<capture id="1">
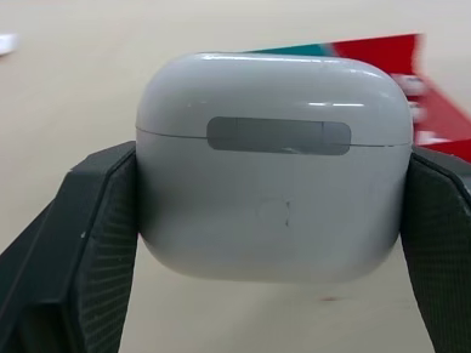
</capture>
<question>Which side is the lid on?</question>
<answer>right</answer>
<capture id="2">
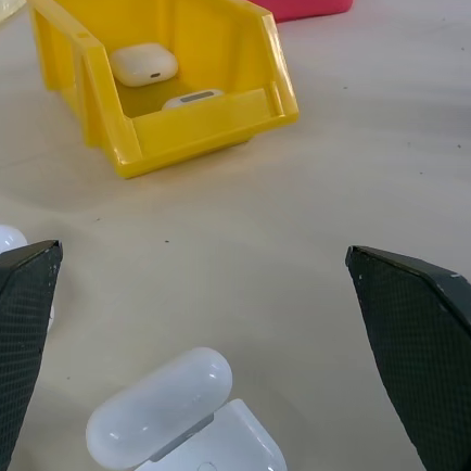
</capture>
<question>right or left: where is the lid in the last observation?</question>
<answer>left</answer>
